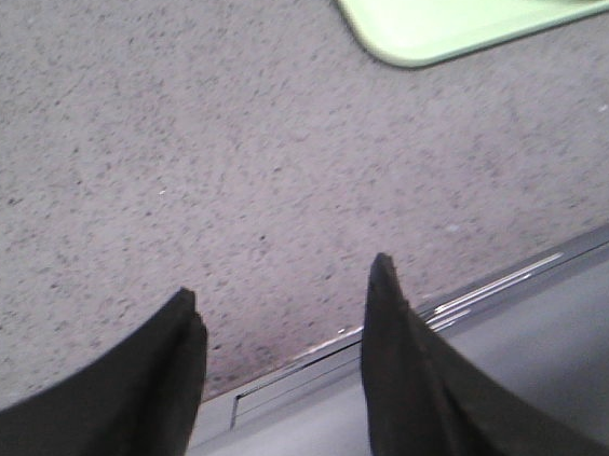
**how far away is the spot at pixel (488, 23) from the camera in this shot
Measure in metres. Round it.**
approximately 0.35m

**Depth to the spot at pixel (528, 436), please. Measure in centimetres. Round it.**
approximately 7cm

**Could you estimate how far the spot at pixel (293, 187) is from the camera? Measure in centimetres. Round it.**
approximately 29cm

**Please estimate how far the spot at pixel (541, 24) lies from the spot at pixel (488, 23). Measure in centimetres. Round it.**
approximately 3cm

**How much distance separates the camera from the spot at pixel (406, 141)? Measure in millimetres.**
approximately 311mm

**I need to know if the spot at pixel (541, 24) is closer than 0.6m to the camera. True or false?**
true

